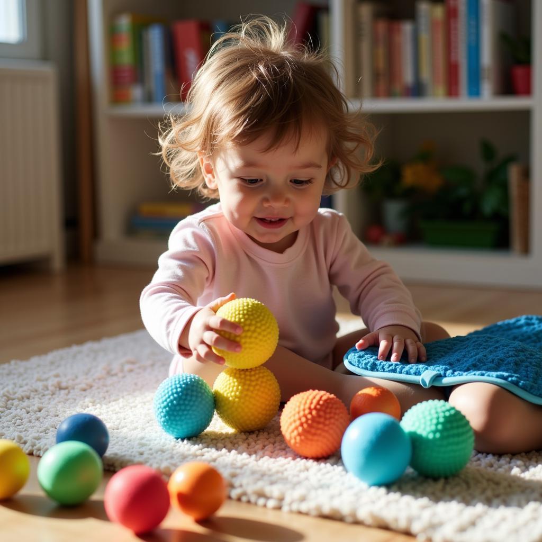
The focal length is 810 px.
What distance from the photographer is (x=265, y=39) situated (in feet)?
4.36

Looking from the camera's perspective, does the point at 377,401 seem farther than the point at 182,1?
No

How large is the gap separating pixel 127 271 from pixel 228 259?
1.45m

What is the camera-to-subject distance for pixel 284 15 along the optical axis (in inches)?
100

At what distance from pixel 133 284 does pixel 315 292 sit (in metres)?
1.19

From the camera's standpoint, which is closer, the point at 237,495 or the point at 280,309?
the point at 237,495

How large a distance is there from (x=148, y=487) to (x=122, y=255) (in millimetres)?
2094

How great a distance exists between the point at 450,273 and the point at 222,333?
4.74 ft

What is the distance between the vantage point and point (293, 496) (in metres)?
0.81

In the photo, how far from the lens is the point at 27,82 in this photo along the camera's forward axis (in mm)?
2514

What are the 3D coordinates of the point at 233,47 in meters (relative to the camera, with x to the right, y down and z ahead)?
(-0.06, -0.34, 1.24)

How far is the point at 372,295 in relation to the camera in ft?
4.04

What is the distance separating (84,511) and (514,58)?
6.28ft

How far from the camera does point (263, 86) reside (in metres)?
1.11

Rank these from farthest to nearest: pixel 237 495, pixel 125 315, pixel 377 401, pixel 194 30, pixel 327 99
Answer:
pixel 194 30
pixel 125 315
pixel 327 99
pixel 377 401
pixel 237 495

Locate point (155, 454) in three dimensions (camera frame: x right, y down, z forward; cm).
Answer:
(-13, 21, 93)

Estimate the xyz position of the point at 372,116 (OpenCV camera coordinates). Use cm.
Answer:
(32, -49, 256)

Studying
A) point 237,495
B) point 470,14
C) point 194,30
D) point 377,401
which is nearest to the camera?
point 237,495

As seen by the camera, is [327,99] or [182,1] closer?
[327,99]

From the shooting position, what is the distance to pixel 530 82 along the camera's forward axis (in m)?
2.20

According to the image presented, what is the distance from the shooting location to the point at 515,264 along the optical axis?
2.20m

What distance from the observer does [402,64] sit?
240 centimetres

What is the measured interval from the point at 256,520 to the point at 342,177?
2.09 feet
